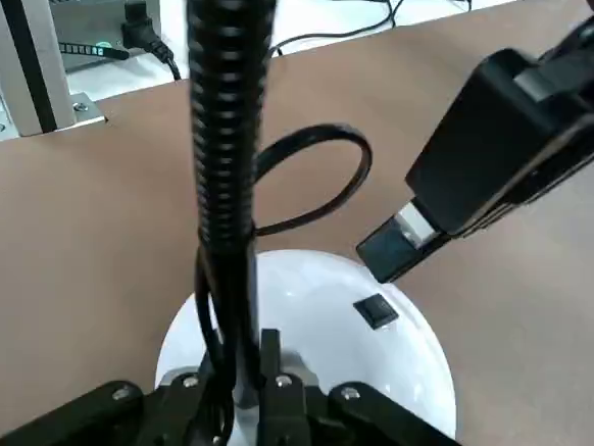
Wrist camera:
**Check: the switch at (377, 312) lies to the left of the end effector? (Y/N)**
N

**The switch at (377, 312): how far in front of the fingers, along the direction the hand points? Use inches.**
Still 2.0 inches.

